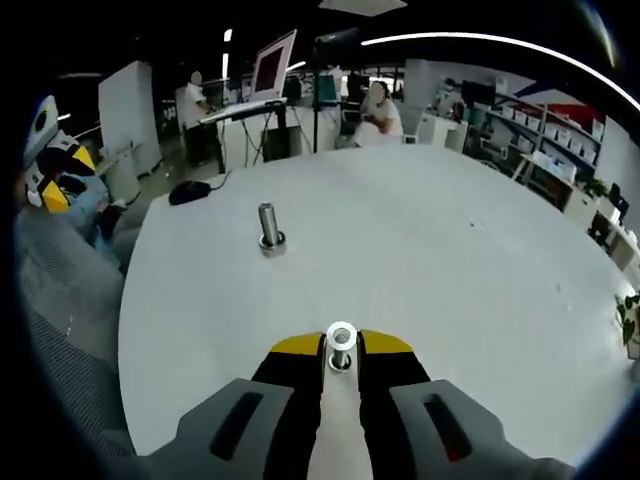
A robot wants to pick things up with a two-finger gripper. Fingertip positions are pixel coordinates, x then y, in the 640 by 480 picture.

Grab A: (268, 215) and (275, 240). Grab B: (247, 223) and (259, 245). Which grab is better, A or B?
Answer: A

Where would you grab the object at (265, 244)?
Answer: [[253, 231], [285, 224]]

